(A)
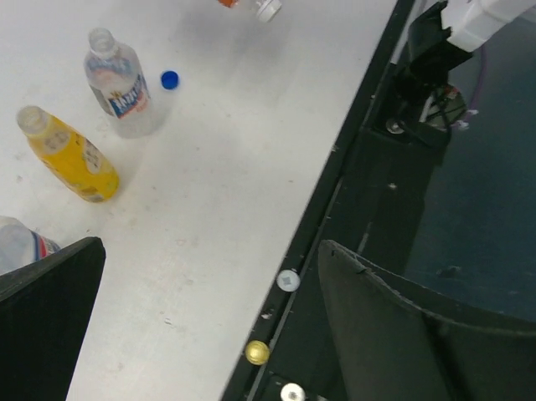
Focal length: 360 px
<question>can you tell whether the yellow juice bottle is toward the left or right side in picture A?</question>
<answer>left</answer>
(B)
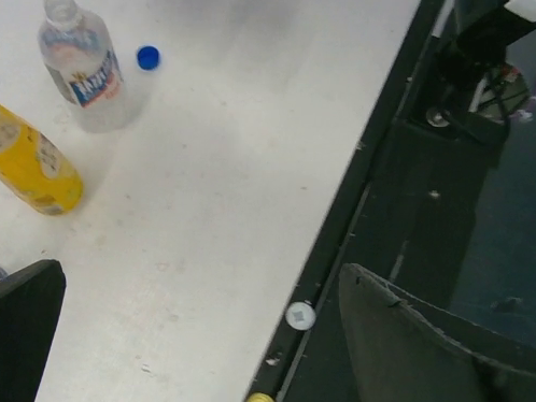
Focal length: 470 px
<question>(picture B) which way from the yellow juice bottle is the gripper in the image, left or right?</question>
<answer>right</answer>
